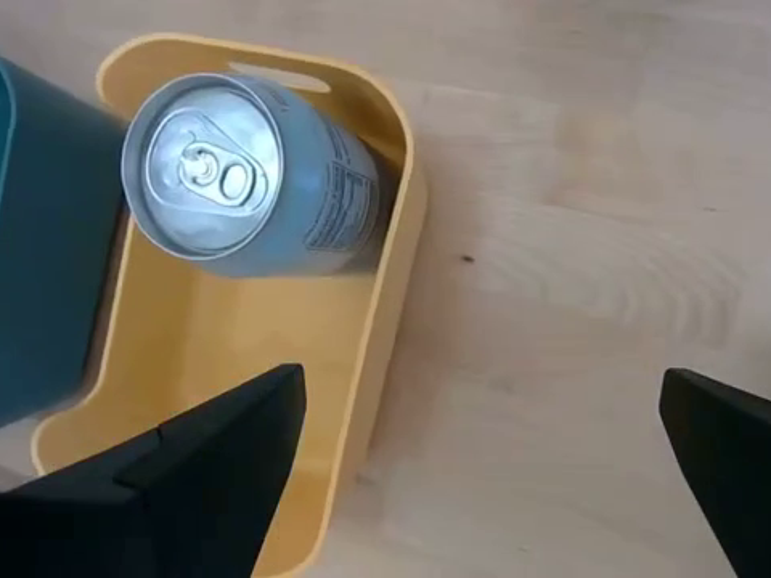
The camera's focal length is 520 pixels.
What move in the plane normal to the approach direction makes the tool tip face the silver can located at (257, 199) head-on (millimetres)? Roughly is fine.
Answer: 62 to the left, 28 up
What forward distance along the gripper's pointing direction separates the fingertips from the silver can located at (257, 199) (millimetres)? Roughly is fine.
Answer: 54
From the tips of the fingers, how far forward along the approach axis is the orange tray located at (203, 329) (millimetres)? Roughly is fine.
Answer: 169
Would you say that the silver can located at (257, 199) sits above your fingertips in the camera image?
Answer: yes
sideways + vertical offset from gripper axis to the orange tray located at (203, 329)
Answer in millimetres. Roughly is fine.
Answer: 141 to the left, 66 down
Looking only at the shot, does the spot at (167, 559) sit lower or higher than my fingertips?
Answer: lower
